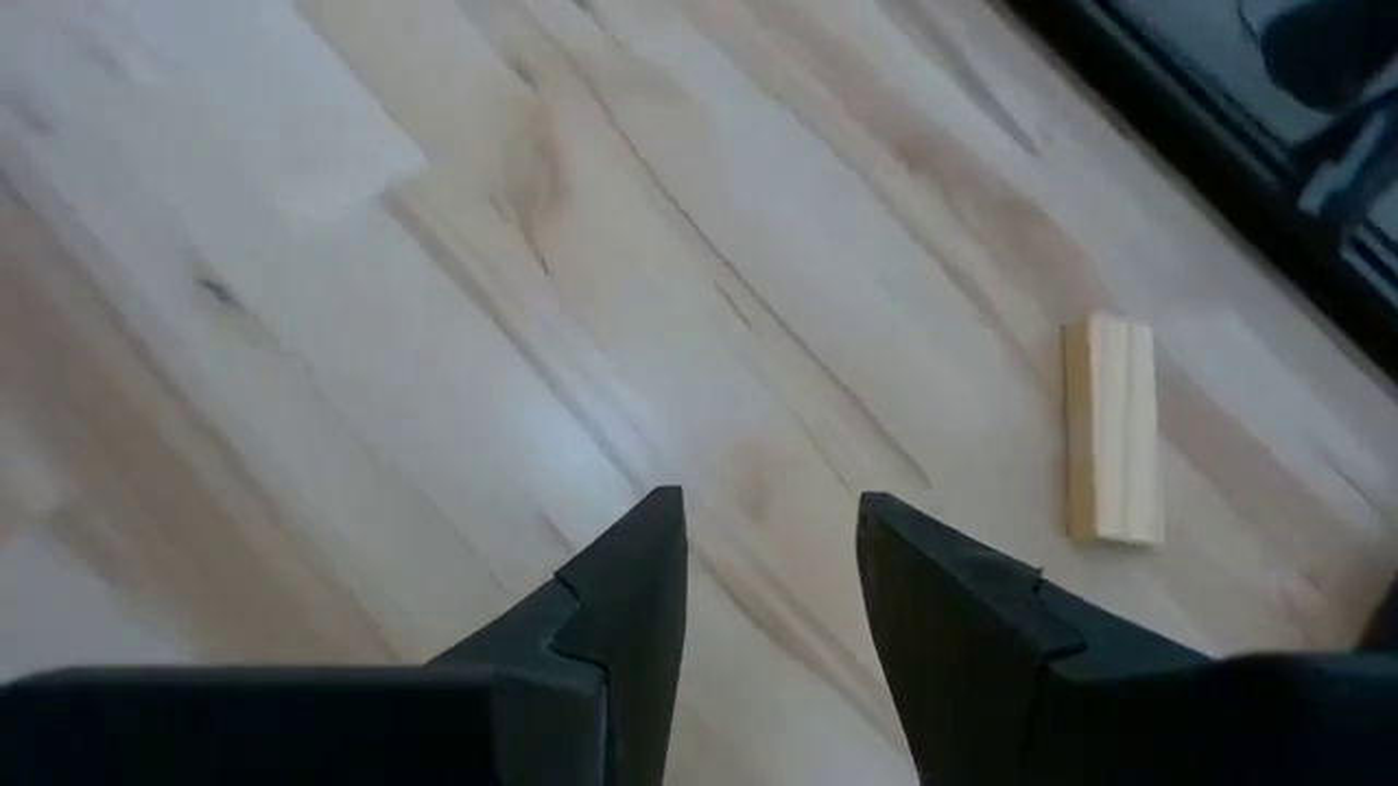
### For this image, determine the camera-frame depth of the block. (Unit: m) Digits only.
0.244

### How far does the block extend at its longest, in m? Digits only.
0.078

